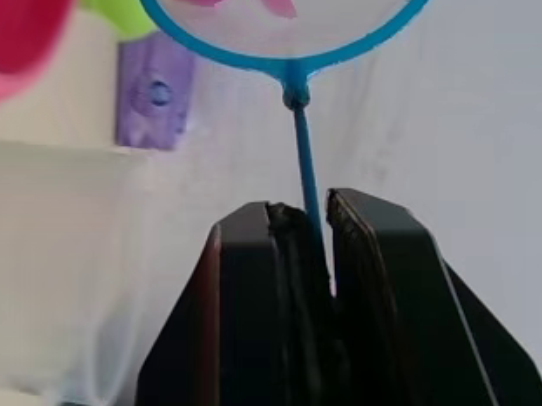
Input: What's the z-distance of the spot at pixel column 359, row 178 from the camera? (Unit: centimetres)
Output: Around 67.0 cm
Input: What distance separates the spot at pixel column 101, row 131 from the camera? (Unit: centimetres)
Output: Around 48.0 cm
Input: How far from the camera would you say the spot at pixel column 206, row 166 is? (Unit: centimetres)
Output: Around 63.9 cm
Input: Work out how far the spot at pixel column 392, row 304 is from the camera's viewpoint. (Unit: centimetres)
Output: Around 6.5 cm
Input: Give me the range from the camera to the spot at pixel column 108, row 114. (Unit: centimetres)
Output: Around 49.5 cm
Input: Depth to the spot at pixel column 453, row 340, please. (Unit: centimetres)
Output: Around 6.3 cm
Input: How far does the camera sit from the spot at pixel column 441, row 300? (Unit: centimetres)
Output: Around 6.7 cm
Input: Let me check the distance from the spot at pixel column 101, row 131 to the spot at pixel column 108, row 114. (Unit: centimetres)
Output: Around 2.1 cm
